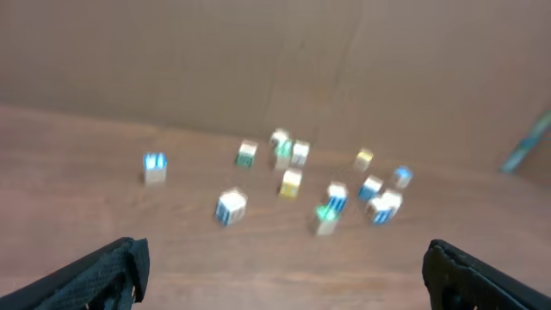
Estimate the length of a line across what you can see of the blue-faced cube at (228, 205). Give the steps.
Real size ≈ 3.9 cm
Opposite edges: (218, 202), (243, 211)
Size in the image = √((243 − 218)² + (211 − 202)²) = 27 px
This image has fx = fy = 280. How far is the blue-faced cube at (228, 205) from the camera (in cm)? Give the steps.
Distance from the camera = focal length × real size / size in the image = 280 × 3.9 / 27 = 40.4 cm
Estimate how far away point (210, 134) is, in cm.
63.0
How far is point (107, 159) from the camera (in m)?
0.461
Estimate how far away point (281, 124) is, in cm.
67.4
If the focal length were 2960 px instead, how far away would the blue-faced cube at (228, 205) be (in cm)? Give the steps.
Distance from the camera = focal length × real size / size in the image = 2960 × 3.9 / 27 = 427.6 cm
